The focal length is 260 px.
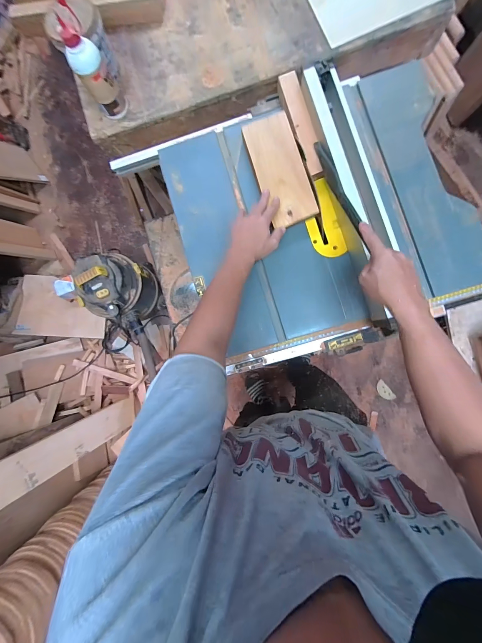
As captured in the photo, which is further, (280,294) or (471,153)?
(471,153)

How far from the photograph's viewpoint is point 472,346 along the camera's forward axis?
1005mm

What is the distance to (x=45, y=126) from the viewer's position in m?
1.821

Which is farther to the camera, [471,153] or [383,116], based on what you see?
[471,153]

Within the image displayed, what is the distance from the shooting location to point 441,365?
35.4cm

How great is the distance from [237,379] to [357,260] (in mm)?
1056

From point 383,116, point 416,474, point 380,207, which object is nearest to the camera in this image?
point 380,207

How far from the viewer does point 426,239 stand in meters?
0.604

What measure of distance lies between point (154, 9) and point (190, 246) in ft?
2.215

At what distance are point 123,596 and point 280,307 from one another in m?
0.534

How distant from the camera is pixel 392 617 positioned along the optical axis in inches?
6.18

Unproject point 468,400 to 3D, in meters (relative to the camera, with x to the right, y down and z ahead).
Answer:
(0.294, 0.102, 0.337)

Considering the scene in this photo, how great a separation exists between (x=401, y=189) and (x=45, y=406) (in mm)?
1808

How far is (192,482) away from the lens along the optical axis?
21.3cm

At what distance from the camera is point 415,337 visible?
0.371 m

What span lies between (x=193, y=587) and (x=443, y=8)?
48.10 inches

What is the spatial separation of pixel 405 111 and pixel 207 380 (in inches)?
31.58

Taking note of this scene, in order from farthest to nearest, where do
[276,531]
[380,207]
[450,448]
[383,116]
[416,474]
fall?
[416,474] > [383,116] > [380,207] > [450,448] > [276,531]

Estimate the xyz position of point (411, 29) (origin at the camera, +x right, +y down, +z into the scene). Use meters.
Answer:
(0.448, -0.766, 0.687)

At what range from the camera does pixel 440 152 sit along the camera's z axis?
5.018 ft

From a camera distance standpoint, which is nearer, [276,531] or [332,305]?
[276,531]

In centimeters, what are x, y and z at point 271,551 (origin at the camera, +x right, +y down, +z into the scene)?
(2.2, 16.6, 18.9)

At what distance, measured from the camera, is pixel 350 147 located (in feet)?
1.920
